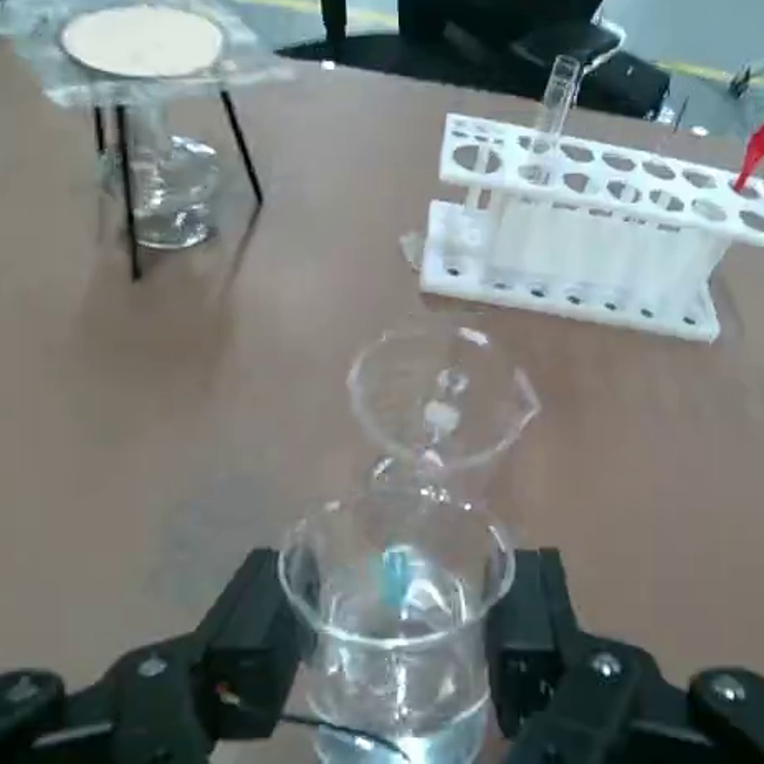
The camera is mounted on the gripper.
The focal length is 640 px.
the white holed rack len: 0.213 metres
measured distance the white holed rack located at column 569, row 283 to the round-topped stand located at column 139, row 45: 0.308 metres
the white holed rack width estimate: 0.117 metres
